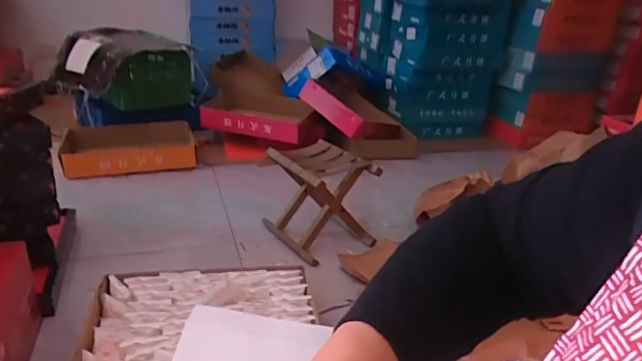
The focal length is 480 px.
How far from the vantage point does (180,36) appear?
2437 mm

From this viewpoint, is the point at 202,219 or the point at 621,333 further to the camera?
the point at 202,219

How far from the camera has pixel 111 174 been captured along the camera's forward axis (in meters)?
1.71

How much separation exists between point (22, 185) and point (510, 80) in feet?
6.58

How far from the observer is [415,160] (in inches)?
82.36

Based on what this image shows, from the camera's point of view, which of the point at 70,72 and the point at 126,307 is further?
the point at 70,72

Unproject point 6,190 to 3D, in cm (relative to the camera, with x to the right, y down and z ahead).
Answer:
(-67.6, 2.2, 102.8)

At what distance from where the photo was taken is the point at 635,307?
185 mm

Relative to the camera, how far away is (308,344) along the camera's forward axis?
14.87 inches

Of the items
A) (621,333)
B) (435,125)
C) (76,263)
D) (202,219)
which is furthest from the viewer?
(435,125)

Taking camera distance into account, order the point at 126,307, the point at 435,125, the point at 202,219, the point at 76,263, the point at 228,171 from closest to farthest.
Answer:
the point at 126,307 < the point at 76,263 < the point at 202,219 < the point at 228,171 < the point at 435,125

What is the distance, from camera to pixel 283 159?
1.34 meters

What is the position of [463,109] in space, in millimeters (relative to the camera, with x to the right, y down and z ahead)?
(713, -356, 2402)

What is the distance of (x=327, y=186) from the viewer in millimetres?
1320

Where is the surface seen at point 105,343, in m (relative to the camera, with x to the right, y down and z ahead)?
(-0.412, 0.312, 0.916)

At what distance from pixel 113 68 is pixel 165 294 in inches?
46.88

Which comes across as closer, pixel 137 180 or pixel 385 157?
pixel 137 180

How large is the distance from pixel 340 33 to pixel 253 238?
4.826 feet

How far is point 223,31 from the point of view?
2.35 meters

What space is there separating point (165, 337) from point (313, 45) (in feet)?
5.12

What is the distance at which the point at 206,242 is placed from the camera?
1324 mm

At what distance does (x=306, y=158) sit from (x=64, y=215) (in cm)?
73.1

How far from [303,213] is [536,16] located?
1485 millimetres
